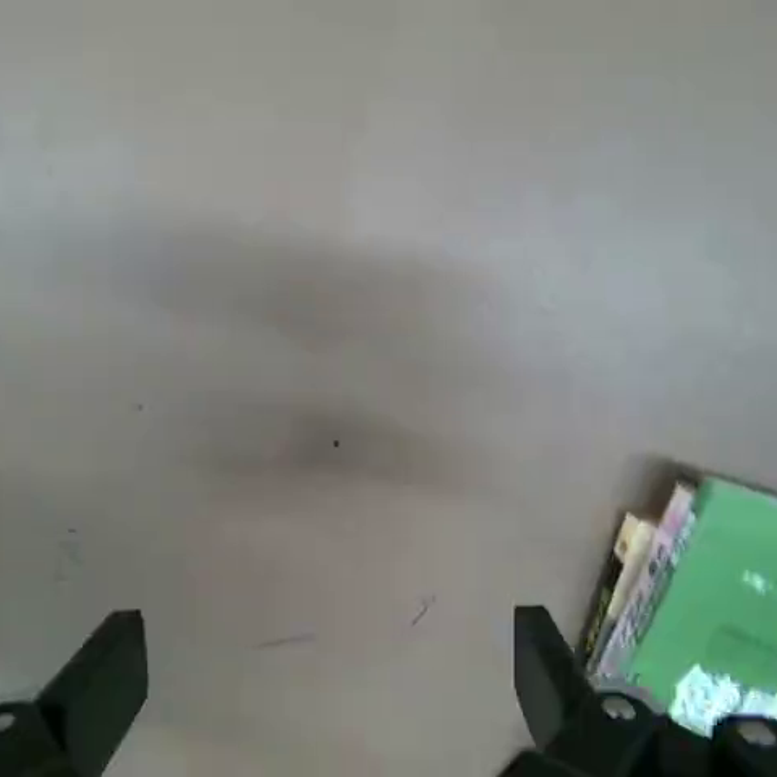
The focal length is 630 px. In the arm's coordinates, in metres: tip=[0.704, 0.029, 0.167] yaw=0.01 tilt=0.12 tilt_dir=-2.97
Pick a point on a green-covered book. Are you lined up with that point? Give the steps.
Green-covered book: pixel (768, 624)
Going straight down, the gripper lands at: (392, 458)
Gap right in the image ≈ 0.161 m
Gap up in the image ≈ -0.058 m
Image right, in the arm's axes = (cos(yaw), sin(yaw)) = (cos(0.01), sin(0.01)) = (1.000, 0.010)
Image up, in the arm's axes = (-sin(yaw), cos(yaw)) = (-0.010, 1.000)
Move = gap right * image right + gap up * image up = 0.161 * (1.000, 0.010) + (-0.058) * (-0.010, 1.000) = (0.162, -0.056) m
New position = tip + move = (0.704, 0.029) + (0.162, -0.056) = (0.866, -0.027) m
Distance to move = sqrt(0.162^2 + (-0.056)^2) = 0.171 m
Lined up (within 0.02 m)? 0.171 >= 0.02, so no
